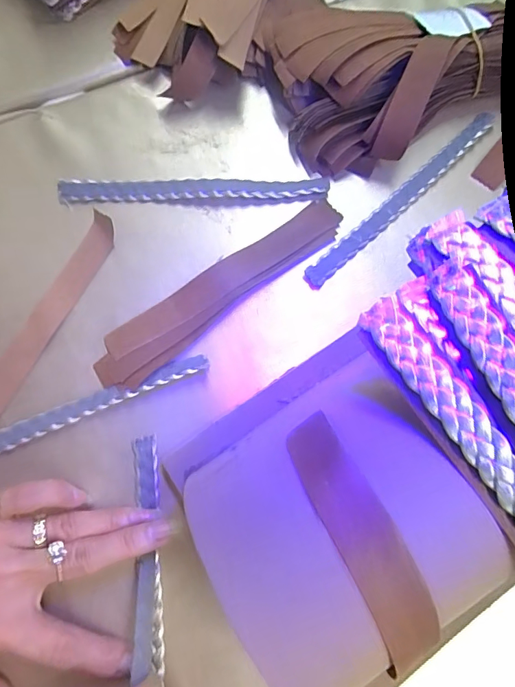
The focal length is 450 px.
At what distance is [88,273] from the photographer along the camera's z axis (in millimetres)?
284

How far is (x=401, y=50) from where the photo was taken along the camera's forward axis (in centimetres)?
26.8

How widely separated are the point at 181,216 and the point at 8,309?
0.398 feet

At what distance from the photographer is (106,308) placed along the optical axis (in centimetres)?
28.1

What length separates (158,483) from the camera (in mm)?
255

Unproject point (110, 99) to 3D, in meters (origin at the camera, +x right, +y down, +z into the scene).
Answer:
(-0.102, -0.169, 0.315)

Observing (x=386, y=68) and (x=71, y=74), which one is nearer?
(x=386, y=68)

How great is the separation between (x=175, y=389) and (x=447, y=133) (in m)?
0.246

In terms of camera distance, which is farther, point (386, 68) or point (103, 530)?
point (386, 68)

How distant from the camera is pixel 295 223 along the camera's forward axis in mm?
289

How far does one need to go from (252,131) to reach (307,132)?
41 mm

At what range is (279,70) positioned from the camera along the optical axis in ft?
0.947

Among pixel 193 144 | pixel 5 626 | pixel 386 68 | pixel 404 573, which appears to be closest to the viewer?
pixel 404 573

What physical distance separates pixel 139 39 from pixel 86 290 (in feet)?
0.584

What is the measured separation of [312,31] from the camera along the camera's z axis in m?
0.283

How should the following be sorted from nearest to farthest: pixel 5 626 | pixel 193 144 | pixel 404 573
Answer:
pixel 404 573 → pixel 5 626 → pixel 193 144

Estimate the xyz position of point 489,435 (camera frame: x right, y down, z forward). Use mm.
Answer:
(75, 30, 146)

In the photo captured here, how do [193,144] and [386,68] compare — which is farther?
[193,144]

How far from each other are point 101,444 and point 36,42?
0.962 feet

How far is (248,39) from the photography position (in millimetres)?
294

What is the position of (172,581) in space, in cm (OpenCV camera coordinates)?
(-4.7, 13.1, 24.9)

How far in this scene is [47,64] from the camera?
32.5 centimetres

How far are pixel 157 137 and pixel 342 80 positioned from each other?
124mm
